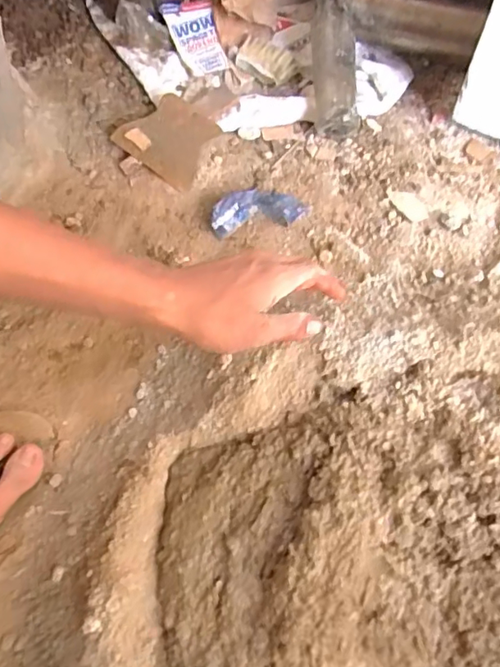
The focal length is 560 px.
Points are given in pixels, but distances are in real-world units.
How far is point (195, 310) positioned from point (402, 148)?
0.464m

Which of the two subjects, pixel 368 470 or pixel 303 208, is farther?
pixel 303 208

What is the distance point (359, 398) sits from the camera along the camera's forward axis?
572 mm

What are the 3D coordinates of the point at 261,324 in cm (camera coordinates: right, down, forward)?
(1.0, -0.7, 43.5)

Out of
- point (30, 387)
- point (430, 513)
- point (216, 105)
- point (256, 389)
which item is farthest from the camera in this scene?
point (216, 105)

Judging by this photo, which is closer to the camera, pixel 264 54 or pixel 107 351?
pixel 107 351

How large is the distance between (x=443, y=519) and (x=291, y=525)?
0.138m

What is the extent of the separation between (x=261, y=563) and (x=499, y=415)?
0.262 meters

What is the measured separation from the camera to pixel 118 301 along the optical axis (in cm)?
39.3

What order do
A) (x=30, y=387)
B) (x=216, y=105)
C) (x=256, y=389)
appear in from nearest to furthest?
1. (x=256, y=389)
2. (x=30, y=387)
3. (x=216, y=105)

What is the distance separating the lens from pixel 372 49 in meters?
0.789

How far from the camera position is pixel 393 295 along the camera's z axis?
25.28 inches

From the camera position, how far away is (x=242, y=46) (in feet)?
2.579

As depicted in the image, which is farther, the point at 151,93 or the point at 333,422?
the point at 151,93

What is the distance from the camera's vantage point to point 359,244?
68.4cm

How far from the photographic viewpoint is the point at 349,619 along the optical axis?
1.613ft

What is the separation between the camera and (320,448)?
1.779ft

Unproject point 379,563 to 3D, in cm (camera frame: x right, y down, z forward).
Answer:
(11.6, 20.3, 51.5)

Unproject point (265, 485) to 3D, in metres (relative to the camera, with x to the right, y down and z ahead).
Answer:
(0.015, 0.141, 0.538)

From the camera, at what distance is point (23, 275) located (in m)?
0.360

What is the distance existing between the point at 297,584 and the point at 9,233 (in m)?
0.358

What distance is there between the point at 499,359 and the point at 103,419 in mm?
417

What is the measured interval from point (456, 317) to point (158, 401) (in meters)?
0.335
